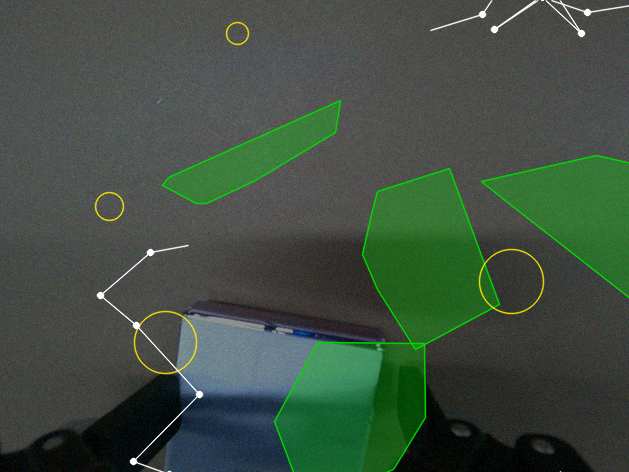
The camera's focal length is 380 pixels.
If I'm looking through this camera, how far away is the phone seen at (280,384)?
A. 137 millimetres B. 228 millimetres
A
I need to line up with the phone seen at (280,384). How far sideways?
left 3 millimetres
